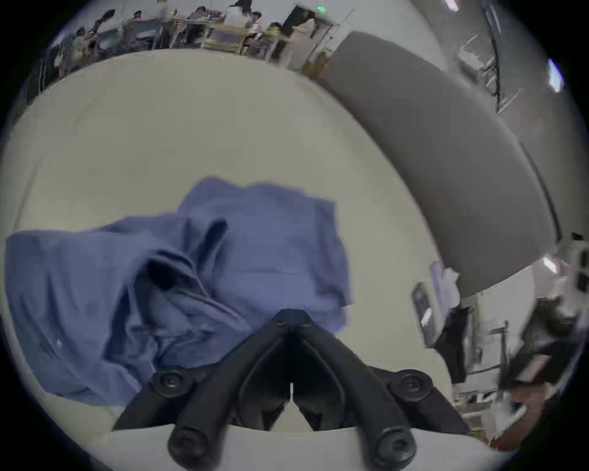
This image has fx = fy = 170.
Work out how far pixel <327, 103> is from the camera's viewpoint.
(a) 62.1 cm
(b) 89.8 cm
a

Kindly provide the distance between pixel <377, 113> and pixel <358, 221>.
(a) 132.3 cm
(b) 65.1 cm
b

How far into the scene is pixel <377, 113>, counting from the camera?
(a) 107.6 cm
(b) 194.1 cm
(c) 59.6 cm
c

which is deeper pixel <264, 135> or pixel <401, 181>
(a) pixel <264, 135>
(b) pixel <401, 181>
b

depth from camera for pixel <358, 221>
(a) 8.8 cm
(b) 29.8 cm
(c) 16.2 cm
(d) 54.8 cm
b

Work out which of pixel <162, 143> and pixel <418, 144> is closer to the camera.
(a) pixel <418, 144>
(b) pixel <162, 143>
b

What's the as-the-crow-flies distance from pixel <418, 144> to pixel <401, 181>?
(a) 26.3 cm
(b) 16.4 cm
b

